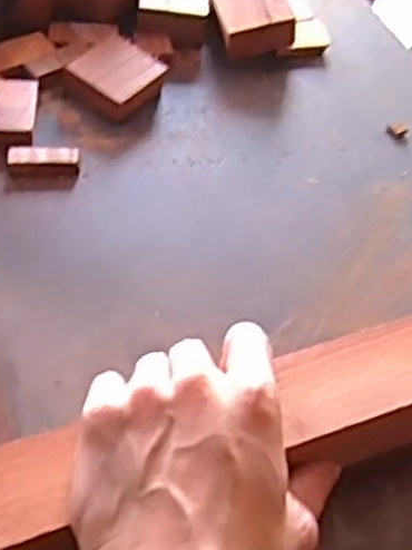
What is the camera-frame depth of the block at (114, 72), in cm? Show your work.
Edge pixels: (78, 56), (148, 102)
Real size parallel to the image plane ≈ 6.2 cm
Size in pixels = √((148 − 78)² + (102 − 56)²) = 84 px
Focal length ≈ 820 px
Distance from the camera = focal length × real size ÷ size in pixels = 820 × 6.2 ÷ 84 = 60.5 cm
